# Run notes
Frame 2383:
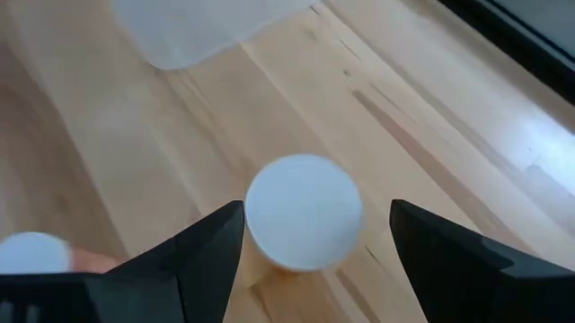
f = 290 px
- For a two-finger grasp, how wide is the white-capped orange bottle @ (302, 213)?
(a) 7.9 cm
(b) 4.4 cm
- b
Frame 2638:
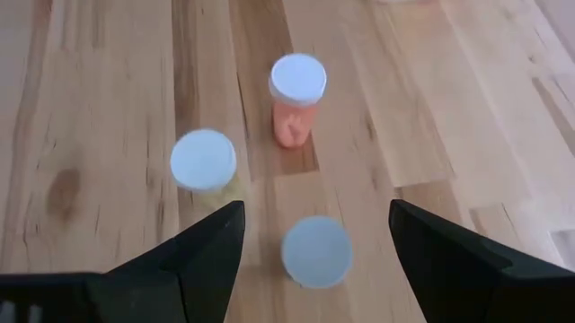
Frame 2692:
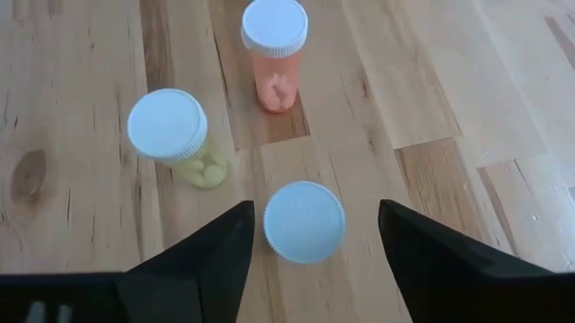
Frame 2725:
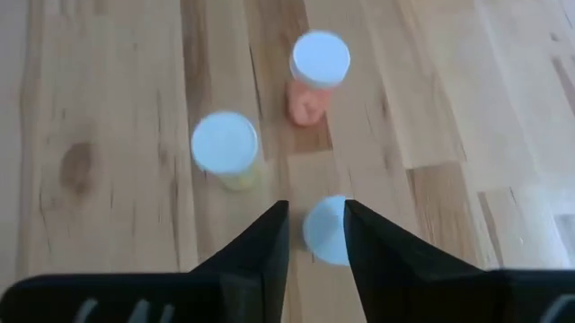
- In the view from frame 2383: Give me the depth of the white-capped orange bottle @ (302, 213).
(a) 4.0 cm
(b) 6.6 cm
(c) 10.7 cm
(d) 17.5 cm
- c
